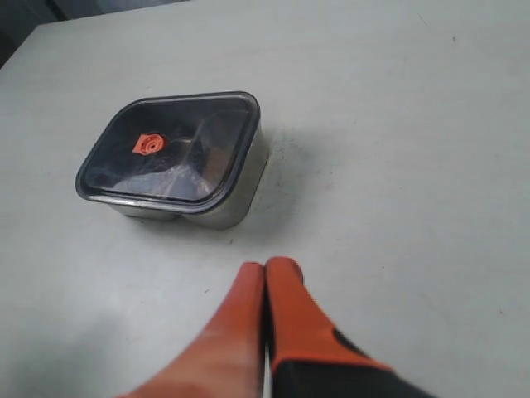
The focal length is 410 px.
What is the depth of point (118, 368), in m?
0.41
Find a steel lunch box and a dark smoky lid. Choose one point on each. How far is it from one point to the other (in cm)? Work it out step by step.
Steel lunch box: pixel (239, 194), depth ≈ 42.6 cm
Dark smoky lid: pixel (171, 145), depth ≈ 46.7 cm
Difference across the image ≈ 9.8 cm
Depth difference = 46.7 − 42.6 = 4.1 cm
Straight-line distance = √(difference across the image² + depth difference²) = √(9.8² + 4.1²) = 10.6 cm
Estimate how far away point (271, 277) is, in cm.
10.3
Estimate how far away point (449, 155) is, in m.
0.41
